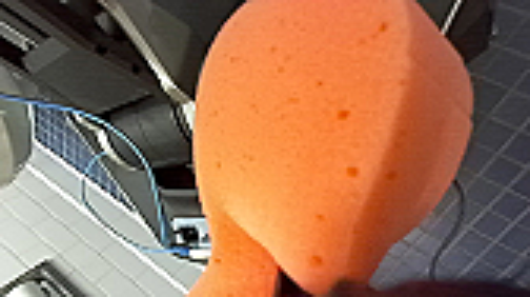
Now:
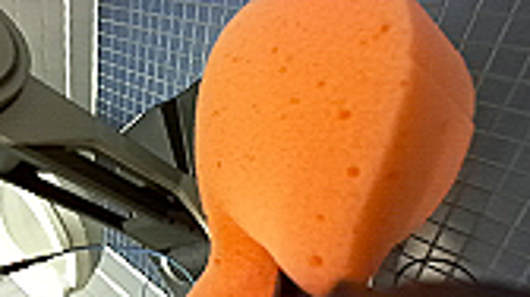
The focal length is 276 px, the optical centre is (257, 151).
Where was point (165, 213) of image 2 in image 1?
[90, 39]
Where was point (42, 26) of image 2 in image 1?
out of view
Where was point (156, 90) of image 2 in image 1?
out of view
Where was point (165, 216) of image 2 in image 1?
[90, 42]
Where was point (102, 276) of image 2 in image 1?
[47, 183]
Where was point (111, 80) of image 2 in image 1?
out of view
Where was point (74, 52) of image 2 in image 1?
out of view
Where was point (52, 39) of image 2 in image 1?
out of view
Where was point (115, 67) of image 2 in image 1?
out of view
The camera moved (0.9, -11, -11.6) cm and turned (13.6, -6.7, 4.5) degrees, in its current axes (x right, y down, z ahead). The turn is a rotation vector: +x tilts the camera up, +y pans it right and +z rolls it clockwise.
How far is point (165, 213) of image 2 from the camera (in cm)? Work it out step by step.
Same point in image 1: (90, 39)
Lens distortion: small
Without the rotation = (90, 39) rotated by (-13.6, 6.7, -4.5) degrees = (134, 125)
Disparity in y = 125 - 213 = -88 px
Pixels from centre = 125 - 151 = -26 px
Depth = (focal length × move down - pixels from centre × move ahead) / disparity = (276 × (-11) - (-26) × (-11.6)) / (-88) = (-3036 - 301.6) / (-88) = -3337.6 / (-88) = 37.9 cm
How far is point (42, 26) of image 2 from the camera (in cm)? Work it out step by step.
Same point in image 1: out of view, so can't triangulate
Estimated depth ≈ 94.8 cm
